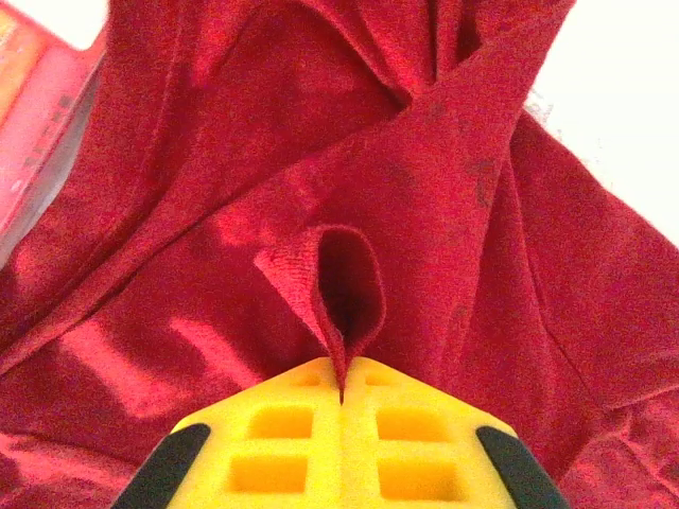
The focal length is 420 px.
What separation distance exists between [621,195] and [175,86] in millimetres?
204

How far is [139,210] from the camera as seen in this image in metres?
0.141

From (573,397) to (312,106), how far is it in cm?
18.3

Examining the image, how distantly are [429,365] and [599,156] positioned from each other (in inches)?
5.11

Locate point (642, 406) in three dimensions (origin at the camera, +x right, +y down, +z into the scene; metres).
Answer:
(0.163, 0.082, 0.220)

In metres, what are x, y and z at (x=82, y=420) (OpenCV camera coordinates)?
(-0.095, 0.062, 0.152)

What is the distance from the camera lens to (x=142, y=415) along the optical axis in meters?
0.156

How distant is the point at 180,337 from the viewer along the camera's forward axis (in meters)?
0.152

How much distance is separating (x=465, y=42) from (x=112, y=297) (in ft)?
0.517

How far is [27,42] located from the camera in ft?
0.385

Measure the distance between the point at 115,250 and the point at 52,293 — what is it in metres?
0.026

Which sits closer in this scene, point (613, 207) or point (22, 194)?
point (22, 194)

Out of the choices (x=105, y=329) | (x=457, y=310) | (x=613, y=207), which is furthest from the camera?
(x=613, y=207)

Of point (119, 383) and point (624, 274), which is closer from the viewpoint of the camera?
point (119, 383)

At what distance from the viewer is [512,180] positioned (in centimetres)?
17.1

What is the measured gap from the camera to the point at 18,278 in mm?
137

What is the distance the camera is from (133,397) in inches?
6.03

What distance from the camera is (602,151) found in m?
0.192

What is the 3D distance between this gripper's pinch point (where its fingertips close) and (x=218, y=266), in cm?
7.7

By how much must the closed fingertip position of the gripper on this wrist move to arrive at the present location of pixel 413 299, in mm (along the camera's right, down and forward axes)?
(27, -12, 59)

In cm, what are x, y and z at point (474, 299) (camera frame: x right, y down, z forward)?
(5.8, 2.0, 17.6)

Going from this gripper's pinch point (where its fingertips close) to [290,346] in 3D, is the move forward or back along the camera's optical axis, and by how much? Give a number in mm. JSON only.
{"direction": "forward", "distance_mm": 64}

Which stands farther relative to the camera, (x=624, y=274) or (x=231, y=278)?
(x=624, y=274)

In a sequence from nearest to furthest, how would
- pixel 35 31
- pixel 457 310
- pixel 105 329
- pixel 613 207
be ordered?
pixel 35 31 → pixel 105 329 → pixel 457 310 → pixel 613 207

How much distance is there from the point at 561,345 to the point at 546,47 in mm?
132

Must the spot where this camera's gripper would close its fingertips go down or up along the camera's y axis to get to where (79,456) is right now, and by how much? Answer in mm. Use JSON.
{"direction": "down", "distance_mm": 46}

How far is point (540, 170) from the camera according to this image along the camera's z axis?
7.12 inches
